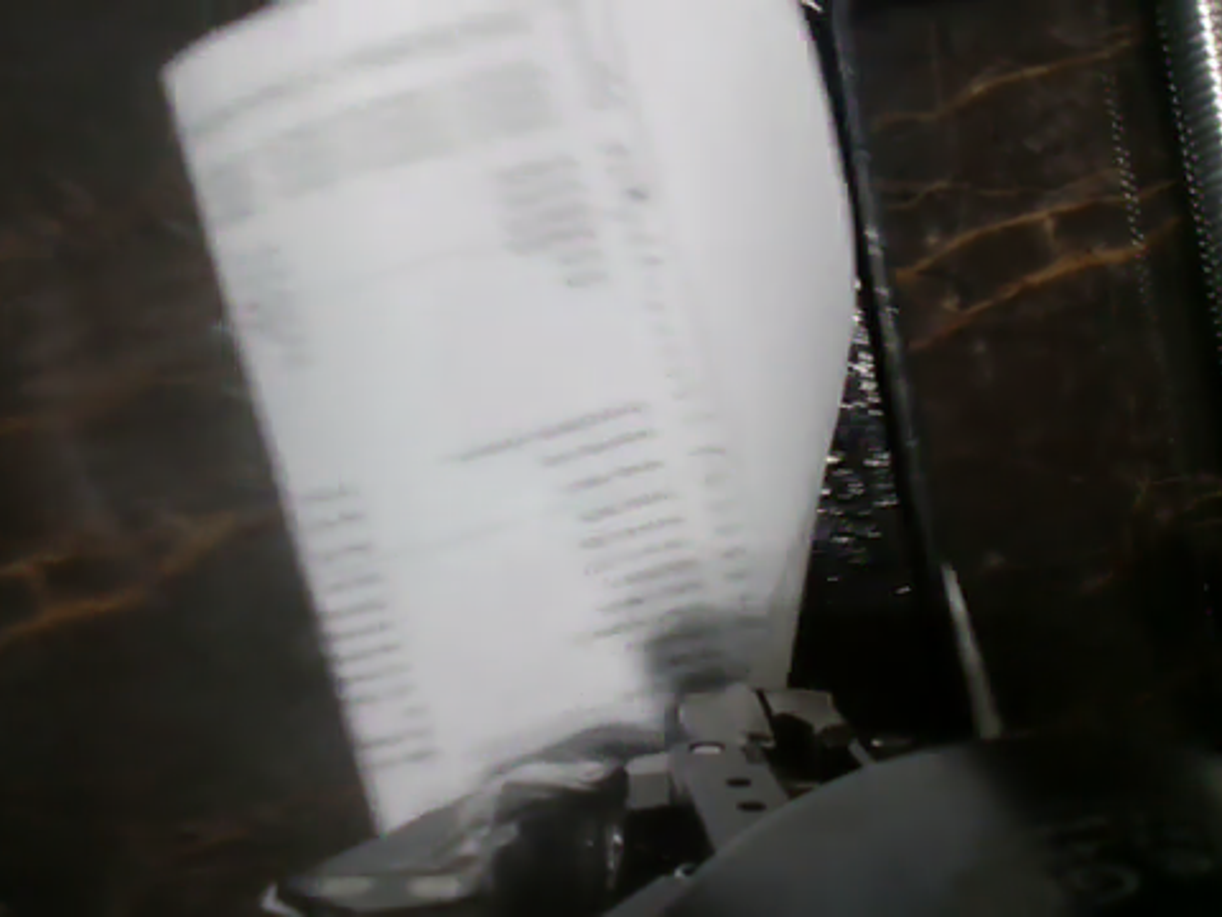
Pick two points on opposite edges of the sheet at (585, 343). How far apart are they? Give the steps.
Actual size: about 14.5 cm
Edges: (265, 435), (850, 268)
Size in the image = sqrt((850 - 265)^2 + (435 - 268)^2) = 608 px
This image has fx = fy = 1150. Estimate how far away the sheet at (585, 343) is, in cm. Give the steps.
Distance from the camera = focal length * actual size / size in the image = 1150 * 14.5 / 608 = 27.4 cm
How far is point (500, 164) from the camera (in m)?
0.274
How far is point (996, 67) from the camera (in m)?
0.275
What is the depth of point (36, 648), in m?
0.281
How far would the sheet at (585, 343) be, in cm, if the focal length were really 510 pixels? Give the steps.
Distance from the camera = focal length * actual size / size in the image = 510 * 14.5 / 608 = 12.2 cm
